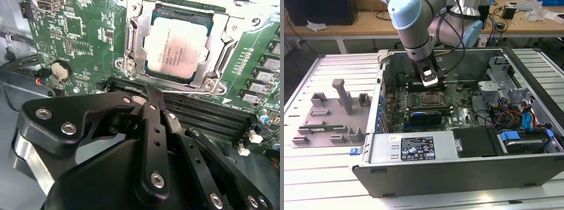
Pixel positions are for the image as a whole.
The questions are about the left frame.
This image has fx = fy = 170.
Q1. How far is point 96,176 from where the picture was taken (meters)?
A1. around 0.063 m

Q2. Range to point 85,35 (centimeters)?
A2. around 15.8 cm

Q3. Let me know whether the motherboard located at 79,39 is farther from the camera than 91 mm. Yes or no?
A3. yes

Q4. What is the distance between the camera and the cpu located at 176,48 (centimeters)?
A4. around 13.3 cm

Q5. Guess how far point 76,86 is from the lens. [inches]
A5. around 7.9 in

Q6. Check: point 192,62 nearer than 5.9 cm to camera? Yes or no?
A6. no

